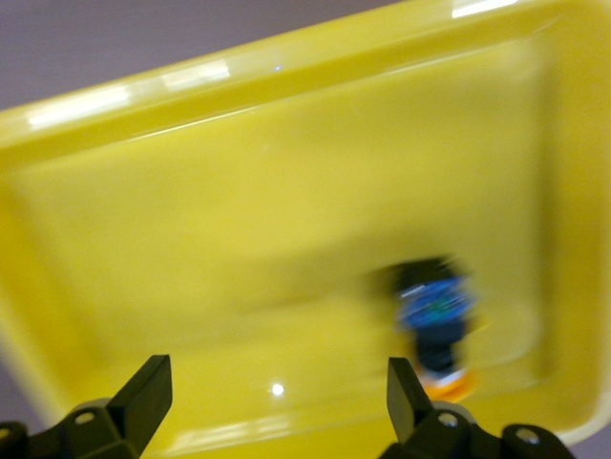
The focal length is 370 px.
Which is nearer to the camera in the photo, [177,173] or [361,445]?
[177,173]

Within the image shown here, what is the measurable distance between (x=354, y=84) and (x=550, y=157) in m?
0.110

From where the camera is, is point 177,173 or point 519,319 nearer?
point 177,173

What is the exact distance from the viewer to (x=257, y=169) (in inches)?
7.64

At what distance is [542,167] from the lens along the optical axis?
195mm

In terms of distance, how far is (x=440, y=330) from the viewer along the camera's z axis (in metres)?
0.199

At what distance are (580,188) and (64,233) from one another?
0.279m

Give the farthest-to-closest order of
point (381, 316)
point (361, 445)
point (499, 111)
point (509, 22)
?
point (361, 445), point (381, 316), point (499, 111), point (509, 22)

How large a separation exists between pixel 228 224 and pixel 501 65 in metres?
0.160

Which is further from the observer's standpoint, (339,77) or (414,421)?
(339,77)

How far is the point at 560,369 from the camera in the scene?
23.5cm

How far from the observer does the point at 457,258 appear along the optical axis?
21.5 cm

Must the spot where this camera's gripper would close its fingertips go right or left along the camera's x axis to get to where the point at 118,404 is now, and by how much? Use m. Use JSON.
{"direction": "left", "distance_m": 0.048}

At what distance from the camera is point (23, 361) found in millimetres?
200

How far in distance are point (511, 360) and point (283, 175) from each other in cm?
19.1

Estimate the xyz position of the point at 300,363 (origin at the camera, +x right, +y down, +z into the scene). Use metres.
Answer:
(-0.005, 0.086, 0.238)

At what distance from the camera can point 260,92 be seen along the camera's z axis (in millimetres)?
175

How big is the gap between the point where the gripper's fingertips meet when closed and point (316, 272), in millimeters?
65

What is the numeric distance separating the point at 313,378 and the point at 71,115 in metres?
0.200

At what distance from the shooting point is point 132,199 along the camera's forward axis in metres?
0.199

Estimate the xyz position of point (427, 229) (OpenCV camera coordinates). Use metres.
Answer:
(0.067, -0.001, 0.208)

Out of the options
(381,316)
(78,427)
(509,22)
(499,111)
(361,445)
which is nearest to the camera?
(78,427)

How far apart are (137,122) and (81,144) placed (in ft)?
0.108

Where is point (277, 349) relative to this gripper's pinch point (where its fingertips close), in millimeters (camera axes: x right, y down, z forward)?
(-9, 15, 70)

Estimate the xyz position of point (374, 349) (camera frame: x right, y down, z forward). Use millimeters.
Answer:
(43, 76, 236)

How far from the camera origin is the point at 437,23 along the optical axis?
0.489 feet

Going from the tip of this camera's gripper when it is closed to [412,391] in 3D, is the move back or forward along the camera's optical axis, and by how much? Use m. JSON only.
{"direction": "back", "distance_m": 0.043}
